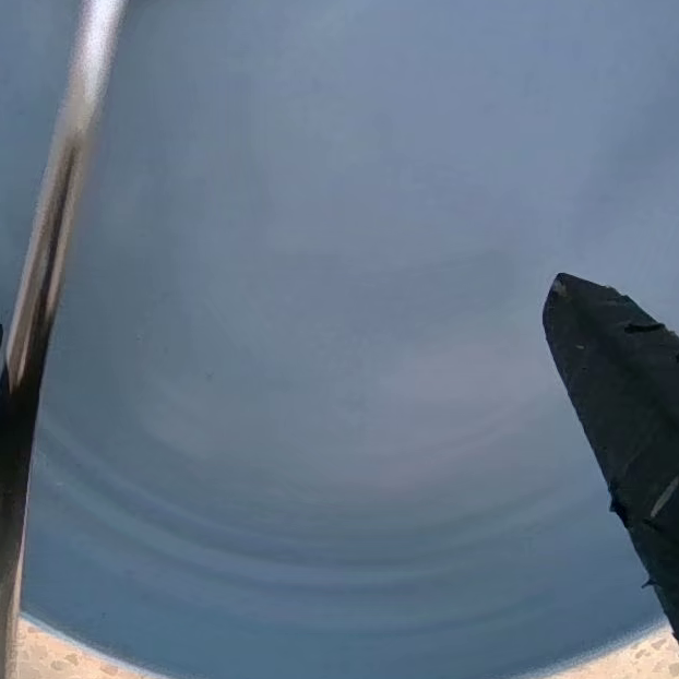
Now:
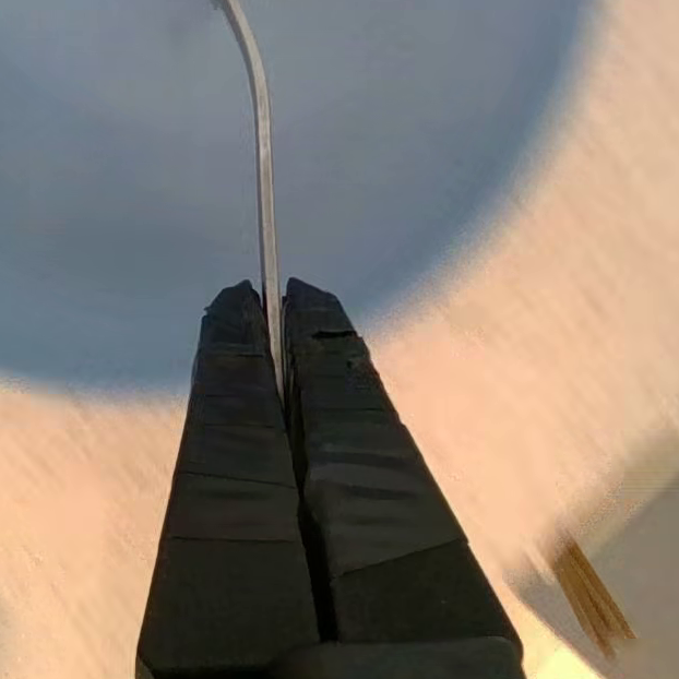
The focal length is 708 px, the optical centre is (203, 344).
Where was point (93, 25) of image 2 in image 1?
[308, 75]
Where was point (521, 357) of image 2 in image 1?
out of view
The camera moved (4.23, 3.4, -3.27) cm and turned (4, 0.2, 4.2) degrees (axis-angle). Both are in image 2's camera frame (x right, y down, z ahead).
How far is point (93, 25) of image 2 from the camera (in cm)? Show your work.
In image 1: (308, 75)
Lens distortion: small
Corrected for the turn = (308, 75) rotated by (-4, -0.2, -4.2) degrees = (285, 124)
Shift in x = 285 − 93 = 192 px
Pixels from centre = 285 − 203 = 82 px
Depth = (focal length × move right − pixels from centre × move ahead) ÷ shift = (708 × 4.23 − 82 × (-3.27)) ÷ 192 = (2994.84 − (-268.14)) ÷ 192 = 3262.98 ÷ 192 = 17.0 cm
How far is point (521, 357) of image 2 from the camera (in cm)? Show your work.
In image 1: out of view, so can't triangulate
Depth ≈ 20.6 cm
